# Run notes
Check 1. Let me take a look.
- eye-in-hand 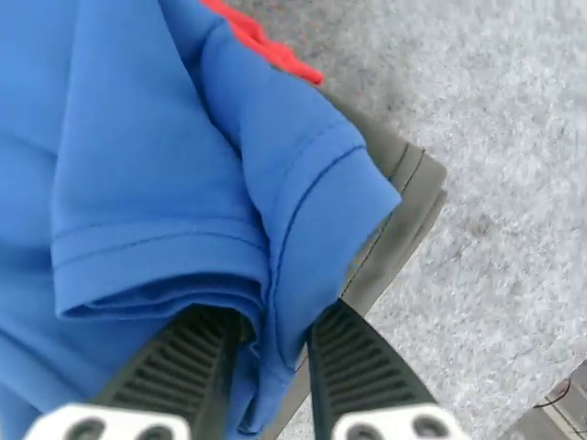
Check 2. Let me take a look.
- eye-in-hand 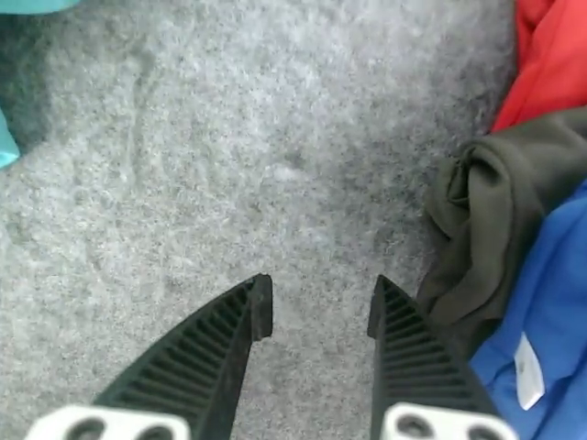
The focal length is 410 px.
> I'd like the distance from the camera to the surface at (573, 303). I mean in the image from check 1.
0.227 metres or so.
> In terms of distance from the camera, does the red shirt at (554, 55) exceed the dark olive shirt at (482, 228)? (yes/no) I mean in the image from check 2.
Yes
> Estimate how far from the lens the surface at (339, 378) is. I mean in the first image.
About 0.089 metres from the camera.
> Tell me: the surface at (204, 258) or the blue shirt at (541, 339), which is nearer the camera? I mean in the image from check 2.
That would be the blue shirt at (541, 339).
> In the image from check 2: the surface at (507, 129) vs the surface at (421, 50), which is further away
The more distant is the surface at (421, 50).
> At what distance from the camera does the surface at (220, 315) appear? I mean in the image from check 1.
Somewhere near 0.110 metres.
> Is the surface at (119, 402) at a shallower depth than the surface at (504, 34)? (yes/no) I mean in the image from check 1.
Yes
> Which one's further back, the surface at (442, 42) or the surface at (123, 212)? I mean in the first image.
The surface at (442, 42) is further away.
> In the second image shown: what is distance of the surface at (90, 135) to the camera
Looks like 0.155 metres.
